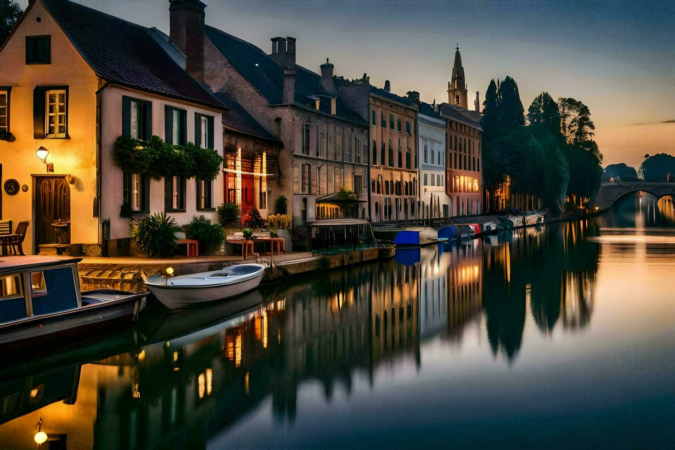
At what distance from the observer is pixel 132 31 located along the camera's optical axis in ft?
92.9

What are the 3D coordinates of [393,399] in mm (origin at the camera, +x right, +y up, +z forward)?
(998, -3099, 11789)

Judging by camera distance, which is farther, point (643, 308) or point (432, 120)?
point (432, 120)

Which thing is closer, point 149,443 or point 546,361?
point 149,443

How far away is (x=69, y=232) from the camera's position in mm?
22453

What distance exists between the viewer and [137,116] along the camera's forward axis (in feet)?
79.2

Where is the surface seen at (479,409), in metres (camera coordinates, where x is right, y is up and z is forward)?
(2.41, -3.14, 11.29)

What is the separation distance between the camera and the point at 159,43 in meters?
31.4

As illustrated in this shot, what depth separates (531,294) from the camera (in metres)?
25.1

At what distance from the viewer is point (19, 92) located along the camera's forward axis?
74.9 ft

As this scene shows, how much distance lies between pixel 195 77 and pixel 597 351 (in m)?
25.6

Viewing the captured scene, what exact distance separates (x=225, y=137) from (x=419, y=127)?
36.2 meters

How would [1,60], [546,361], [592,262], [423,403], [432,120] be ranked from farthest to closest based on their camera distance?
1. [432,120]
2. [592,262]
3. [1,60]
4. [546,361]
5. [423,403]

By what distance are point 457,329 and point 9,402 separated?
11.2 metres

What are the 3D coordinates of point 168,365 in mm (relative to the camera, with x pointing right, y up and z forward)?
(-3588, -2983, 14133)

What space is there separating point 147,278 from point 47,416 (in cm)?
850

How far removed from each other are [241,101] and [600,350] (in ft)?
90.3

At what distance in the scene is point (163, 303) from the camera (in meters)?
19.2

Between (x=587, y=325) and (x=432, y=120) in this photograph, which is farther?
(x=432, y=120)

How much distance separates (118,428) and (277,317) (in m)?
9.30

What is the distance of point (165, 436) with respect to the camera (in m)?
10.1

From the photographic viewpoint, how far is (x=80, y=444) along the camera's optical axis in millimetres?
9695

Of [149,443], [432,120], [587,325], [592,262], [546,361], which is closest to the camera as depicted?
[149,443]
